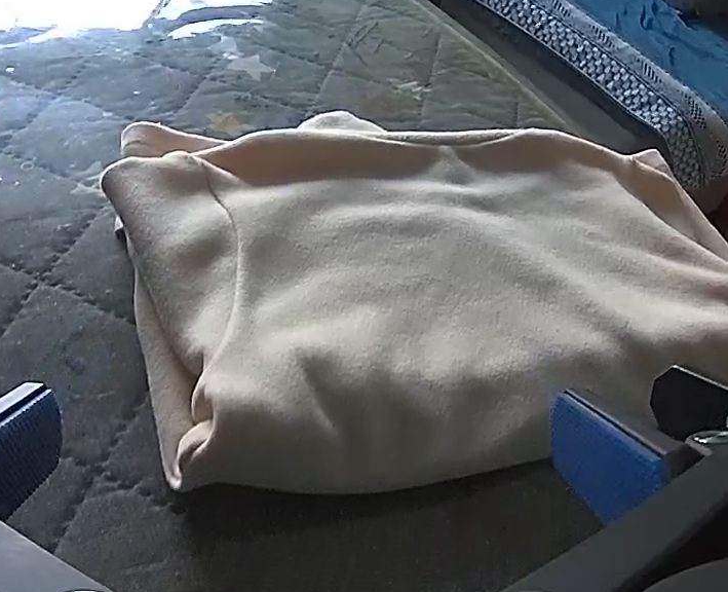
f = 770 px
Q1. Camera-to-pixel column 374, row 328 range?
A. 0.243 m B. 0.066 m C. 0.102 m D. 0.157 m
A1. A

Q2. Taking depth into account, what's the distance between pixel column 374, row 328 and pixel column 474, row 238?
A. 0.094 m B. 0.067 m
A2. B

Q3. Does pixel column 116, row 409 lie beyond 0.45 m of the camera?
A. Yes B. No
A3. B

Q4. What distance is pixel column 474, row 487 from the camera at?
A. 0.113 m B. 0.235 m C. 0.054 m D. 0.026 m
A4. B

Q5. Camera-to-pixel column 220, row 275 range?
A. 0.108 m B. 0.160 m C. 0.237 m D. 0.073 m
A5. C

